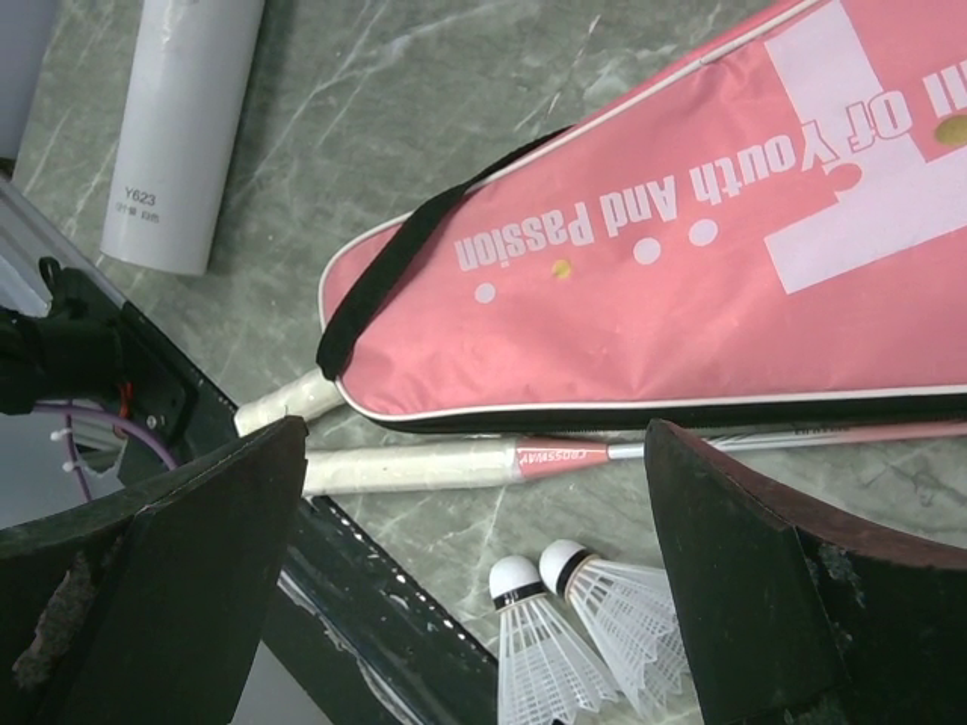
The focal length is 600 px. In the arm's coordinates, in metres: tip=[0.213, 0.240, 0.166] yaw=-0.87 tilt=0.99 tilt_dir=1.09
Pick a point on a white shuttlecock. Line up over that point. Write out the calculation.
White shuttlecock: at (623, 603)
Where the gripper would land: (622, 407)
Gap right in the picture ≈ 0.002 m
Gap up in the picture ≈ -0.083 m
Picture right, in the arm's axes = (cos(yaw), sin(yaw)) = (cos(-0.87), sin(-0.87)) = (0.645, -0.764)
Picture up, in the arm's axes = (-sin(yaw), cos(yaw)) = (0.764, 0.645)
Move = gap right × picture right + gap up × picture up = 0.002 × (0.645, -0.764) + (-0.083) × (0.764, 0.645) = (-0.062, -0.055) m
Target = tip + move = (0.213, 0.240) + (-0.062, -0.055) = (0.151, 0.185) m
Distance to move = √((-0.062)² + (-0.055)²) = 0.083 m
Lined up to begin with (within 0.02 m)? 0.083 ≥ 0.02, so no
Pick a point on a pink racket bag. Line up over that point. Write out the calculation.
Pink racket bag: at (733, 249)
Where the gripper would land: (622, 407)
Gap right in the picture ≈ 0.044 m
Gap up in the picture ≈ 0.063 m
Picture right, in the arm's axes = (cos(yaw), sin(yaw)) = (cos(-0.87), sin(-0.87)) = (0.645, -0.764)
Picture up, in the arm's axes = (-sin(yaw), cos(yaw)) = (0.764, 0.645)
Move = gap right × picture right + gap up × picture up = 0.044 × (0.645, -0.764) + 0.063 × (0.764, 0.645) = (0.077, 0.007) m
Target = tip + move = (0.213, 0.240) + (0.077, 0.007) = (0.290, 0.247) m
Distance to move = √(0.077² + 0.007²) = 0.077 m
Lined up to begin with (within 0.02 m)? 0.077 ≥ 0.02, so no
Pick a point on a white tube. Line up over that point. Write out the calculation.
White tube: at (197, 44)
Where the gripper would land: (622, 407)
Gap right in the picture ≈ -0.266 m
Gap up in the picture ≈ 0.218 m
Picture right, in the arm's axes = (cos(yaw), sin(yaw)) = (cos(-0.87), sin(-0.87)) = (0.645, -0.764)
Picture up, in the arm's axes = (-sin(yaw), cos(yaw)) = (0.764, 0.645)
Move = gap right × picture right + gap up × picture up = -0.266 × (0.645, -0.764) + 0.218 × (0.764, 0.645) = (-0.005, 0.344) m
Target = tip + move = (0.213, 0.240) + (-0.005, 0.344) = (0.208, 0.584) m
Distance to move = √((-0.005)² + 0.344²) = 0.344 m
Lined up to begin with (within 0.02 m)? 0.344 ≥ 0.02, so no
